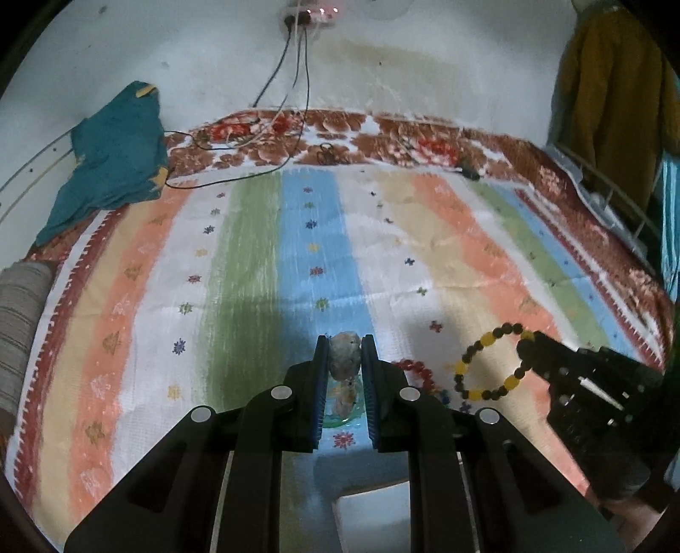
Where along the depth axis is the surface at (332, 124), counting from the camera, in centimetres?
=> Approximately 74.8 cm
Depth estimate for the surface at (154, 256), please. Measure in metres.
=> Approximately 0.366 m
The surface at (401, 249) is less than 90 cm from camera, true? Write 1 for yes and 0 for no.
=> 1
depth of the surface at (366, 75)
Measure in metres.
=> Approximately 0.692 m
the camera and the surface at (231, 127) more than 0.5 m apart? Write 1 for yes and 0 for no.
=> 1
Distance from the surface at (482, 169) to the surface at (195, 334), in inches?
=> Approximately 35.6 in
